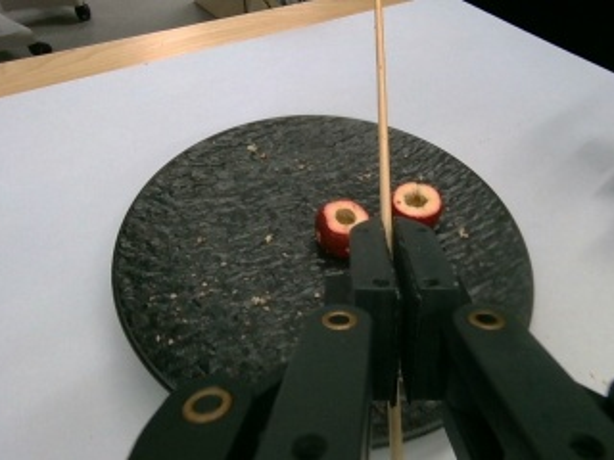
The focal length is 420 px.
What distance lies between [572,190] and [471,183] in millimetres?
96

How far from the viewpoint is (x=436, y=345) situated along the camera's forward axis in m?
0.07

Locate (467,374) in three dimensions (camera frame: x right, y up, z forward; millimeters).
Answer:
(25, -22, 62)

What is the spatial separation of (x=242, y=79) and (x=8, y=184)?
0.18m

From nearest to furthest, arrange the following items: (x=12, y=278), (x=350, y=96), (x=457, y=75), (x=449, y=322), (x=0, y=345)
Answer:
(x=449, y=322)
(x=0, y=345)
(x=12, y=278)
(x=350, y=96)
(x=457, y=75)

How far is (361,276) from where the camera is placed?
8.1 cm

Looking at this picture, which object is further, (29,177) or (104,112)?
(104,112)

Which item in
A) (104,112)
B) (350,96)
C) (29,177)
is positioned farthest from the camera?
(350,96)

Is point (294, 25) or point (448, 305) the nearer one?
point (448, 305)

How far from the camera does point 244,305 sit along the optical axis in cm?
19.7

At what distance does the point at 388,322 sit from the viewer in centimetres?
7.7

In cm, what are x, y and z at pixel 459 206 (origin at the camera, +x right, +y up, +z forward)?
(9.1, 1.4, 24.1)

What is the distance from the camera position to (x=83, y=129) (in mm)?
297

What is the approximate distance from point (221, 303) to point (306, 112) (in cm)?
18.6

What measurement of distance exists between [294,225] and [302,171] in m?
0.04

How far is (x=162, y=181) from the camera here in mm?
233

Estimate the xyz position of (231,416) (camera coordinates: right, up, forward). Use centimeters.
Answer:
(-1.0, -2.4, 5.5)

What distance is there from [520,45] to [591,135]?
0.17m

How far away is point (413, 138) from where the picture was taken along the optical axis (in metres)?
0.27

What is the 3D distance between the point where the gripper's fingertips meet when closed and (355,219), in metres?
0.11

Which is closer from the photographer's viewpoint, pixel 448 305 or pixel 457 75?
pixel 448 305

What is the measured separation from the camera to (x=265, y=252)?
22.0cm

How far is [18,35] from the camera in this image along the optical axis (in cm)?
131.8

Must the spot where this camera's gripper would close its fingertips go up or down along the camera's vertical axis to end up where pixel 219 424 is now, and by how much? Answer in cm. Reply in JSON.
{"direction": "down", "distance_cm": 1.7}

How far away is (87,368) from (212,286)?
0.06 m

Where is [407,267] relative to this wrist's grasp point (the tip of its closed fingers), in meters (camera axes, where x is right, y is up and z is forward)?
(0.000, 0.000, -0.029)

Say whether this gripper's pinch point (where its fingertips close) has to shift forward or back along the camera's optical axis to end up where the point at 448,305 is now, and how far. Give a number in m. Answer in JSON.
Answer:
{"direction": "back", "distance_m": 0.039}
